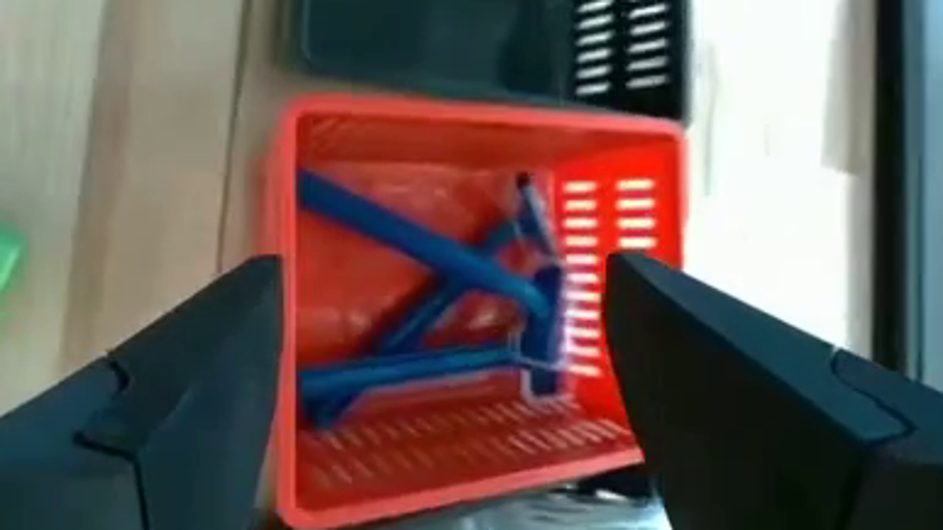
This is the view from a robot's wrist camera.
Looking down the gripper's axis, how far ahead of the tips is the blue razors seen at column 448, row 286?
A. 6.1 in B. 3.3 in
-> A.
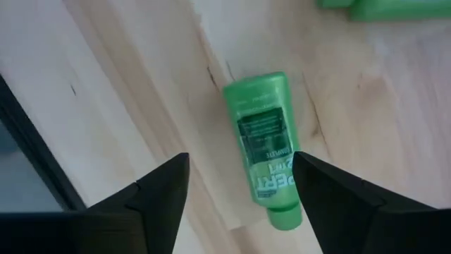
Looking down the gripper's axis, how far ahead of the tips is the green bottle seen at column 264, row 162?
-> 0.8 in
